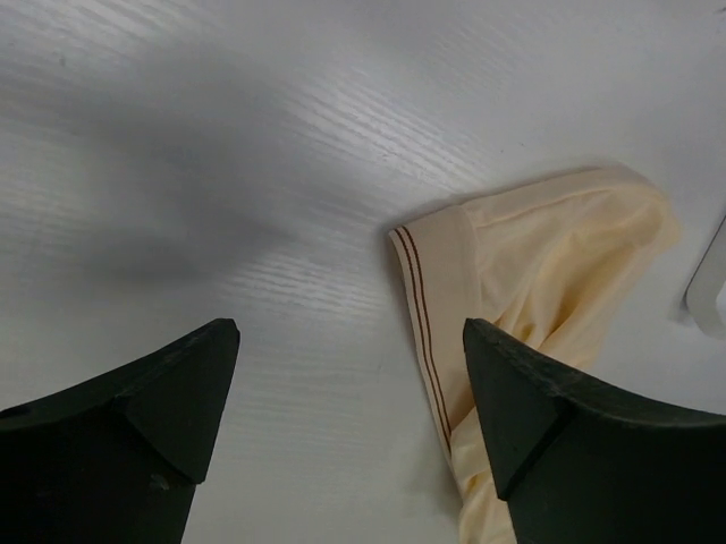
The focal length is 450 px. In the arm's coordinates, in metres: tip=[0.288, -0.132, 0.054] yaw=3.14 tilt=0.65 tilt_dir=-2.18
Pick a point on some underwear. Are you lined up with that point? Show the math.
Underwear: pixel (545, 261)
Spot straight below the gripper: (311, 282)
Error right in the picture ≈ 0.126 m
Error up in the picture ≈ -0.008 m (measured parallel to the ground, though from here the point appears above the landing spot)
Picture right, in the arm's axes = (cos(yaw), sin(yaw)) = (cos(3.14), sin(3.14)) = (-1.000, 0.002)
Picture up, in the arm's axes = (-sin(yaw), cos(yaw)) = (-0.002, -1.000)
Move = error right * picture right + error up * picture up = 0.126 * (-1.000, 0.002) + (-0.008) * (-0.002, -1.000) = (-0.126, 0.008) m
New position = tip + move = (0.288, -0.132) + (-0.126, 0.008) = (0.162, -0.124) m
Distance to move = sqrt((-0.126)^2 + 0.008^2) = 0.126 m
Lined up (within 0.02 m)? 0.126 >= 0.02, so no
